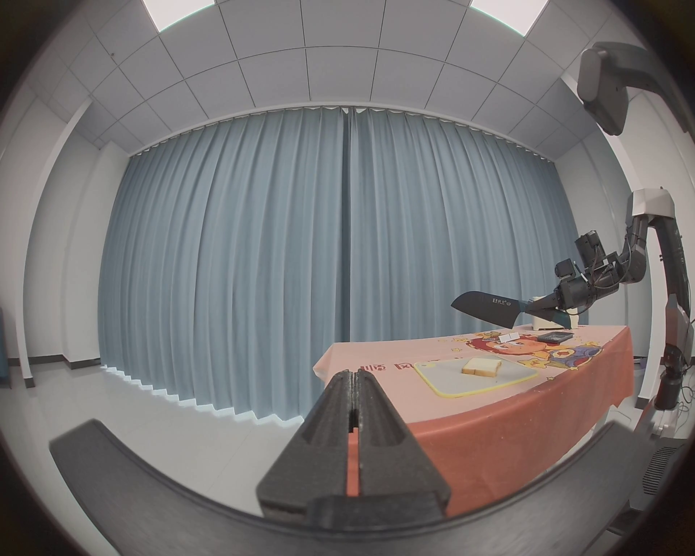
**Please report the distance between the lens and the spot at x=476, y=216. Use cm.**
143.1 cm.

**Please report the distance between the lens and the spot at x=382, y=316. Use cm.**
127.4 cm.

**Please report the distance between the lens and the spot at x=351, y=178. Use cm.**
138.7 cm.

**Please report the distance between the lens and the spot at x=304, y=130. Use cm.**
148.2 cm.

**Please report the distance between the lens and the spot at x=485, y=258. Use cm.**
138.0 cm.

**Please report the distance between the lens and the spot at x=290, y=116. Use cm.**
151.2 cm.

